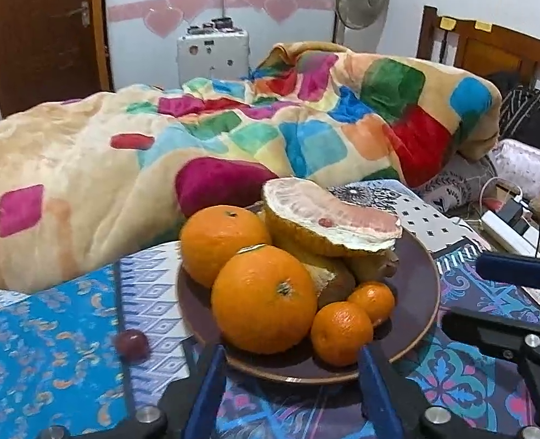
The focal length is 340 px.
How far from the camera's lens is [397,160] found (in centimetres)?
58.6

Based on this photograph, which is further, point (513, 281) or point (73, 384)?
point (73, 384)

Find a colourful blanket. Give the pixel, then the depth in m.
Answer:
(184, 153), 0.458 m

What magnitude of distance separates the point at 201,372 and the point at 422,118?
654 mm

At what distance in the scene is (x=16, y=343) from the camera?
0.204m

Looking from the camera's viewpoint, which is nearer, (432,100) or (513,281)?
(513,281)

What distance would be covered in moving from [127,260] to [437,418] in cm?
28.5

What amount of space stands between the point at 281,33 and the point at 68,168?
1.845m

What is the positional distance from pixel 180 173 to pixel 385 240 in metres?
0.314

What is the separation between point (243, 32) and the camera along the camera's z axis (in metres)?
1.537

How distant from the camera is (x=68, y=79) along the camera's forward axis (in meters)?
2.012

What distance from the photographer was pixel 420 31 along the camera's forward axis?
56.98 inches

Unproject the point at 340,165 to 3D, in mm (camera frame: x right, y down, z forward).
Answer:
(117, -92, 558)

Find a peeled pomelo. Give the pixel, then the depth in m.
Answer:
(329, 219), 0.215 m

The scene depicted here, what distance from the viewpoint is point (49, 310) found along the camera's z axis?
0.232m

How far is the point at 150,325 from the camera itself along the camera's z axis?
0.228 meters

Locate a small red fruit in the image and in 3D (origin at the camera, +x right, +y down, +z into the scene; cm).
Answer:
(133, 345), at (-9.3, 8.0, 20.0)

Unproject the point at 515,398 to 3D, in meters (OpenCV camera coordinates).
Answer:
(0.164, 0.114, 0.157)

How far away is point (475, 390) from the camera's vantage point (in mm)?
168

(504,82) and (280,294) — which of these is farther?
(504,82)

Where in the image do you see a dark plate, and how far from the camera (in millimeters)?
[425, 290], 221 millimeters
